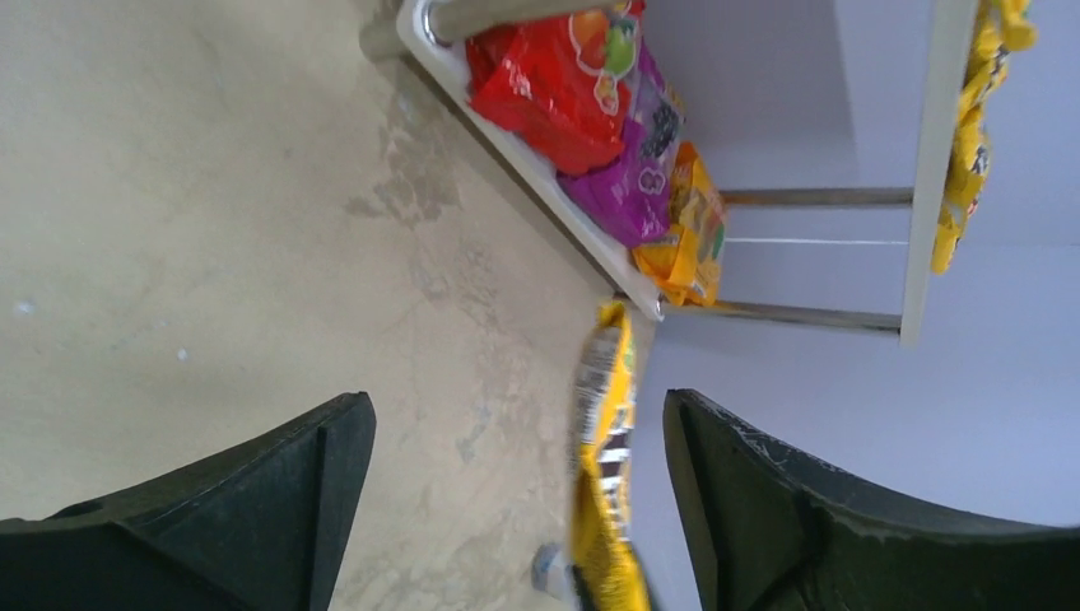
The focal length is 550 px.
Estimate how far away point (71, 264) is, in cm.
25.9
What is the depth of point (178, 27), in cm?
28.7
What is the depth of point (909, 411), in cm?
70.0
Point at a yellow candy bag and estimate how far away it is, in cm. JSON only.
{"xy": [676, 260], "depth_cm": 56.8}
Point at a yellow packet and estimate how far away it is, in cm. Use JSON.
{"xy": [601, 554], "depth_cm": 19.2}
